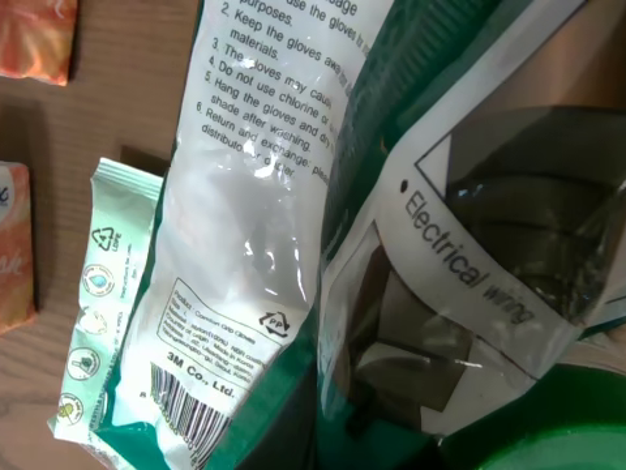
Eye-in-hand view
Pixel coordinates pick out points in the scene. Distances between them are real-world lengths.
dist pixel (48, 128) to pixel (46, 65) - 0.031m
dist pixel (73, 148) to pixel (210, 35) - 0.096m
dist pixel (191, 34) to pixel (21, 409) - 0.205m
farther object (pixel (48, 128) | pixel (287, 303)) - Pixel (48, 128)
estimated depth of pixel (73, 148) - 0.188m
